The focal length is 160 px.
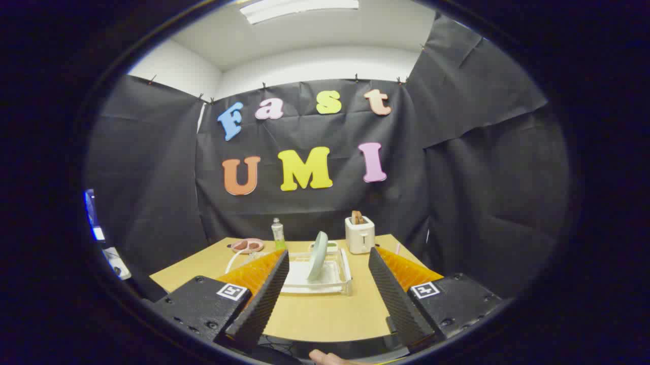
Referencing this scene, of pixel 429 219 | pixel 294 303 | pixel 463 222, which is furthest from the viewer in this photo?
pixel 429 219

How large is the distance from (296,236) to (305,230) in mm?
81

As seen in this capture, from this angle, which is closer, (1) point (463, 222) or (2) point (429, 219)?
(1) point (463, 222)

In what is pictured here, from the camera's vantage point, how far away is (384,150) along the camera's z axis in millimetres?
1080

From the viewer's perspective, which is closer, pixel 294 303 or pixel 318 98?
pixel 294 303

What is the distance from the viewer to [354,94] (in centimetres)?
110.8

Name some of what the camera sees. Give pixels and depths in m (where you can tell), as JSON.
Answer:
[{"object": "white toaster", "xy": [359, 235], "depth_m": 0.706}, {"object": "bottle", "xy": [278, 234], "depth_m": 0.775}, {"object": "small whitish container", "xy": [330, 247]}, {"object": "pink dish", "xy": [247, 246], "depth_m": 0.781}, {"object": "wooden table", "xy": [325, 316]}, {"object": "clear dish rack", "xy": [339, 283]}]

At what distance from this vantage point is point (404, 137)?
1093mm

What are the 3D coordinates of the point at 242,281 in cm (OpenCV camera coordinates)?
(-5.5, 6.8, 7.5)

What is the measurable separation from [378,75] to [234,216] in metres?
1.836

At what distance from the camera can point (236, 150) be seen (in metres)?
1.027

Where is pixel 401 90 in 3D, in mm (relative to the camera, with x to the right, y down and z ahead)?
(637, -982, 1096)

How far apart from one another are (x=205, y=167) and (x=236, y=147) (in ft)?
1.027

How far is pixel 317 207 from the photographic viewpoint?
1.056 m

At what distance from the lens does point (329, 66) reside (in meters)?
1.109

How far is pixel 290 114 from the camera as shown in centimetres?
107.0

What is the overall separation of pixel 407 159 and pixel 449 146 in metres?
0.362

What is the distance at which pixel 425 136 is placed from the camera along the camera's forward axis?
0.997 meters
